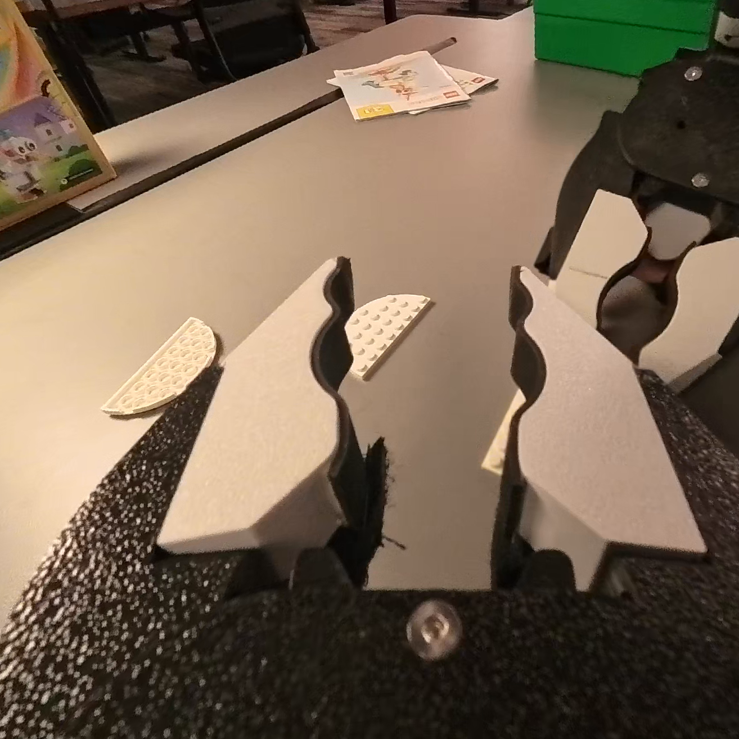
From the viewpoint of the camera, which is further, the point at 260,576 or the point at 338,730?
the point at 260,576

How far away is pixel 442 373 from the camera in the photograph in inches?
8.71

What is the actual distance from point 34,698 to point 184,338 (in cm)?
22.0

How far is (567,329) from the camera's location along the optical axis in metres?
0.10

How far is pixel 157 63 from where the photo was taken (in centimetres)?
357.8

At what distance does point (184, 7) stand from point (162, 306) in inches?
87.94

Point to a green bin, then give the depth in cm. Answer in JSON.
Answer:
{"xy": [620, 9], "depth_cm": 40.3}

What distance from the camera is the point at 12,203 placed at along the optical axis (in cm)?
37.2

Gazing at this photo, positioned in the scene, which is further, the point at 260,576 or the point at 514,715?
the point at 260,576

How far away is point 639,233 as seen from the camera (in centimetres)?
15.7

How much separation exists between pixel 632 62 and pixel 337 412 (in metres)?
0.57

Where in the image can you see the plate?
(500, 441)

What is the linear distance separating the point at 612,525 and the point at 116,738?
0.197ft

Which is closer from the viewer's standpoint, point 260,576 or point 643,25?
point 260,576

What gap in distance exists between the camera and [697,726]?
1.72 inches

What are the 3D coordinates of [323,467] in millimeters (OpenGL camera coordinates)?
(-7, -15, -76)

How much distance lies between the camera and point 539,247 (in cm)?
27.2

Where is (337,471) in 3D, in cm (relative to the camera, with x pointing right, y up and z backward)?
(-0.4, -1.5, -7.6)

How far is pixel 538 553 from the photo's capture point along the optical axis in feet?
0.20
